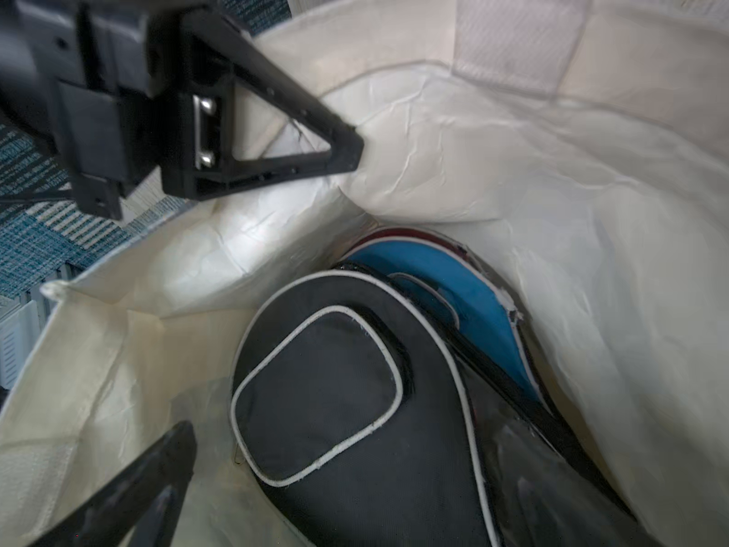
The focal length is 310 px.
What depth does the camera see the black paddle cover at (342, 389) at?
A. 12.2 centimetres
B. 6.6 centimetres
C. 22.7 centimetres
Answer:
C
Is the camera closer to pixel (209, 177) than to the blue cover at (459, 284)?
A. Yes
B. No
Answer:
A
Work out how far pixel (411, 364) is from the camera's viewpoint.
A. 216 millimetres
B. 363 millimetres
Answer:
A
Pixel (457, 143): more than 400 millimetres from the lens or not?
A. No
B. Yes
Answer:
A
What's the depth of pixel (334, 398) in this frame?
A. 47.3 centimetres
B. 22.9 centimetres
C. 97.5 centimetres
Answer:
B
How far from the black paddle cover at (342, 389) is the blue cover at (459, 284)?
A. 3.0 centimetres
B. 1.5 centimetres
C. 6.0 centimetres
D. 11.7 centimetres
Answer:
D
